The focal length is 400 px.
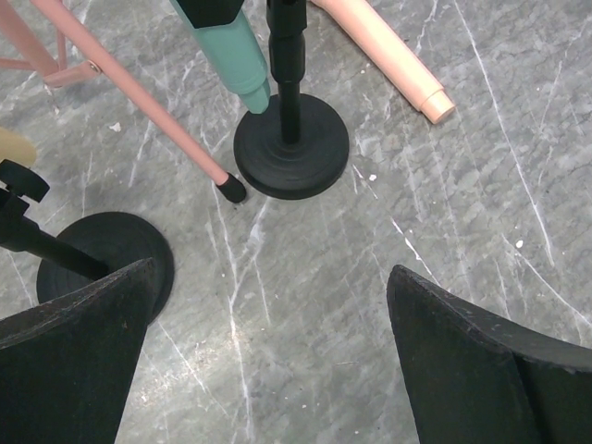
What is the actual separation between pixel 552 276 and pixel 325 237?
20.0 centimetres

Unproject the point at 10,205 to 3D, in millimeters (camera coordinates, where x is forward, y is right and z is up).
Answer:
(213, -156, 9)

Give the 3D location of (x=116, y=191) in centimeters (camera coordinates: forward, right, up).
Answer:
(37.4, -17.1, 2.9)

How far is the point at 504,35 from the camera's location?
1.427ft

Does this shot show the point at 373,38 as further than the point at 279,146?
Yes

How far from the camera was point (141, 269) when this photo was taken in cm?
13.4

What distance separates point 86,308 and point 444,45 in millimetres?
447

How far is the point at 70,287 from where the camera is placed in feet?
1.069

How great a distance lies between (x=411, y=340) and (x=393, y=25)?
411 millimetres

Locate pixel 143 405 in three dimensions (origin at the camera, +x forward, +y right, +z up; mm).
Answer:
(313, -122, -147)

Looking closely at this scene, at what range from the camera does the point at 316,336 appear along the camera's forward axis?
332mm

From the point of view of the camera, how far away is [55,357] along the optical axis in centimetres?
8.3

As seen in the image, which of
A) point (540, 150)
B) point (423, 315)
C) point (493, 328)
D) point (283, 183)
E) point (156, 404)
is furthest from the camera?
point (540, 150)

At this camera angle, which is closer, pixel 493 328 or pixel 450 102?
pixel 493 328

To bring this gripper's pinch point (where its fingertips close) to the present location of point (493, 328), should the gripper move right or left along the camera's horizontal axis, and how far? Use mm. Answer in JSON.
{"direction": "right", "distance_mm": 53}

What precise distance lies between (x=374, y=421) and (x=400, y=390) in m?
0.031

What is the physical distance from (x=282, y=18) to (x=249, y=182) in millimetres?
169

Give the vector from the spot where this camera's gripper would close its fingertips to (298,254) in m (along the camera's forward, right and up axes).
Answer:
(0.205, 0.011, -0.011)

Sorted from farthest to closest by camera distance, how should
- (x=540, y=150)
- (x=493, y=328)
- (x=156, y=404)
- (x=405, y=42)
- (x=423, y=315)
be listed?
(x=405, y=42), (x=540, y=150), (x=156, y=404), (x=423, y=315), (x=493, y=328)

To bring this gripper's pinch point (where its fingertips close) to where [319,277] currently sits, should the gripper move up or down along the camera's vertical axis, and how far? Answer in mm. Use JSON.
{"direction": "down", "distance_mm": 29}

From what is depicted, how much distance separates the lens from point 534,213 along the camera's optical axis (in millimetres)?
368

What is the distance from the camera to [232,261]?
35.2cm

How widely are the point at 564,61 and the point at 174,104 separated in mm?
411

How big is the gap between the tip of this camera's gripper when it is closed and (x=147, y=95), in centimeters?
20.0

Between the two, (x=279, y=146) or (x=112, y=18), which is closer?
(x=279, y=146)

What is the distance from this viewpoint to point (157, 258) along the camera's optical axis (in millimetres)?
338

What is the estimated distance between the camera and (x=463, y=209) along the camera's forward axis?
14.52 inches
